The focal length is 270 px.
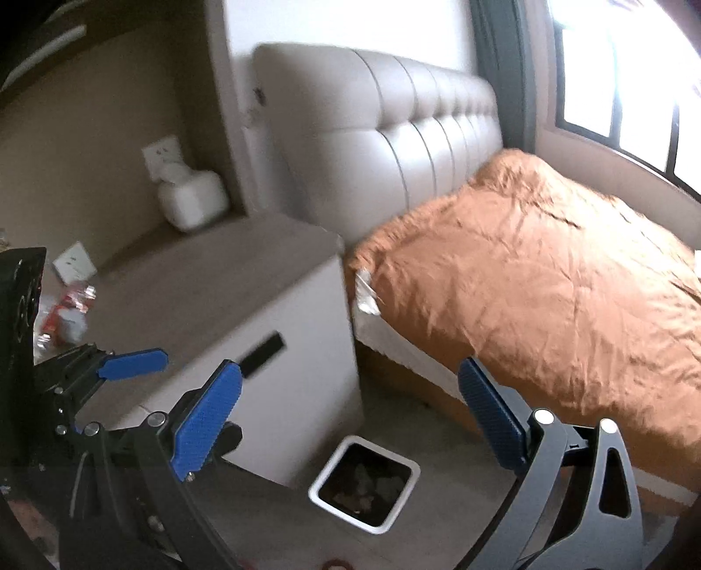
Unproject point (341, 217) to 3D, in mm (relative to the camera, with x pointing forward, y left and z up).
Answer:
(655, 18, 174)

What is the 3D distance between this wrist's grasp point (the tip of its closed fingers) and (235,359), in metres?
0.22

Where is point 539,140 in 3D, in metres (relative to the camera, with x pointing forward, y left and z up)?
(1.369, -1.383, 1.069)

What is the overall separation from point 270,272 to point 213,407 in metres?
0.23

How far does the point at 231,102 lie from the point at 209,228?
0.729ft

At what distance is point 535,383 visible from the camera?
1.413ft

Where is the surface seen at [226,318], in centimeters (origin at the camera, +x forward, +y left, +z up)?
(25.4, 12.6, -3.1)

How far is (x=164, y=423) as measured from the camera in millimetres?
61

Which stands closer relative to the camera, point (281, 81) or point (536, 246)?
point (281, 81)

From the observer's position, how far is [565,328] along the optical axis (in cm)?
48.7

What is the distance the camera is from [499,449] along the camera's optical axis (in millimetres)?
66

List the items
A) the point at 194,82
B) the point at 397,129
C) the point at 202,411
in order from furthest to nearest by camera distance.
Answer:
the point at 397,129, the point at 194,82, the point at 202,411

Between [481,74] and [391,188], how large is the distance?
5.209ft

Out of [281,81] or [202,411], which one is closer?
[202,411]

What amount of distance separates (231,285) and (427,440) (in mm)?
853

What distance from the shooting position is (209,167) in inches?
17.42

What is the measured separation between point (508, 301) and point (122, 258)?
2.865ft

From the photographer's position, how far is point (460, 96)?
3.052 feet

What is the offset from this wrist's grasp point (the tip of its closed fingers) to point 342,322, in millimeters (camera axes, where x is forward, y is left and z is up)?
(324, 12, -23)

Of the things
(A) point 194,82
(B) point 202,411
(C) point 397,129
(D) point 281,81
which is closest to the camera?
(B) point 202,411

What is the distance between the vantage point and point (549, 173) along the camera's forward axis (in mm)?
1111

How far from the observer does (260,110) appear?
51.9 cm

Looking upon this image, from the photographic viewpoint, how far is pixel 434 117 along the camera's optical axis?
2.770ft

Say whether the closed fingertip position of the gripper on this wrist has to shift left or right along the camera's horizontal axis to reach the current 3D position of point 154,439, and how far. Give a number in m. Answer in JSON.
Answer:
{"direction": "left", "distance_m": 0.058}

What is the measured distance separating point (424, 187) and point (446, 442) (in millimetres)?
879

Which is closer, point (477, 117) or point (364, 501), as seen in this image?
point (364, 501)

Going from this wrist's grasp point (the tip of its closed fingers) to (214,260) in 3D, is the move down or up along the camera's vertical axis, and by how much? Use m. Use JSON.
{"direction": "up", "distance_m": 0.074}
